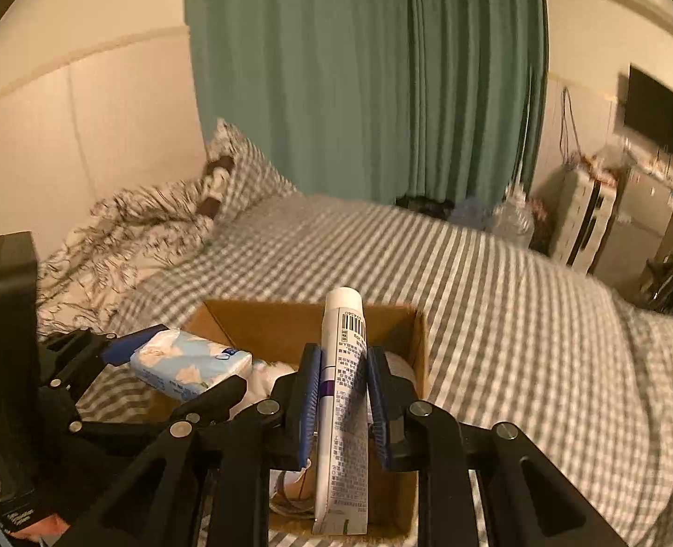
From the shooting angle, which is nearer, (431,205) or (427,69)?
(427,69)

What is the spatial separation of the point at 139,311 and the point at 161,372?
0.29 meters

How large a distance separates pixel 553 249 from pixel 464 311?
149.6 centimetres

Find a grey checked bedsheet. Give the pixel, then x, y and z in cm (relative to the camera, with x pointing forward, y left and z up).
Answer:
(507, 316), at (32.5, -22.2, -5.5)

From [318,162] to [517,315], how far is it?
1.05 metres

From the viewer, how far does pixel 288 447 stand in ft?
0.21

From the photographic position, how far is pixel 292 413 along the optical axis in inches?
2.99

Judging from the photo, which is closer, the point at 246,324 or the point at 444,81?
the point at 246,324

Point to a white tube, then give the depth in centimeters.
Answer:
[344,399], 9.8 centimeters

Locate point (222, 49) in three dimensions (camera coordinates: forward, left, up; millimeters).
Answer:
(603, 339, 660)

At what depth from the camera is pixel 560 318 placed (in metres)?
0.30

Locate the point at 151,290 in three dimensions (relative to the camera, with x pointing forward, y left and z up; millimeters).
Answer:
(382, 290, -25)

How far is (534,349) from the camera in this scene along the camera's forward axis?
0.28 metres

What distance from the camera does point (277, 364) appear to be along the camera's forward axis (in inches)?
11.07

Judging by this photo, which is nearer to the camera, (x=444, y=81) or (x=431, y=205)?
(x=444, y=81)

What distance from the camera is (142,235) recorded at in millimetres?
507

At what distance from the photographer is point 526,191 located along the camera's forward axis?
1.60m

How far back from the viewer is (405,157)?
1.94 meters

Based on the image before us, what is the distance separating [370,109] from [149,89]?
45.32 inches
